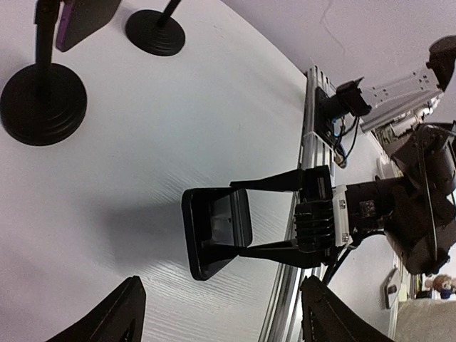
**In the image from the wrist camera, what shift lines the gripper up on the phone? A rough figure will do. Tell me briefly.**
Jog 4 inches left and 5 inches up.

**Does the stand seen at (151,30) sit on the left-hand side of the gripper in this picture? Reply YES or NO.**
YES.

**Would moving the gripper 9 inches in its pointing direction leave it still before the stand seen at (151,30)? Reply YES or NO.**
YES.

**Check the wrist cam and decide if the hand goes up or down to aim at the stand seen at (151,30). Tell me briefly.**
It's up.

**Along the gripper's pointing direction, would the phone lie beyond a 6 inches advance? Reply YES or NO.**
NO.

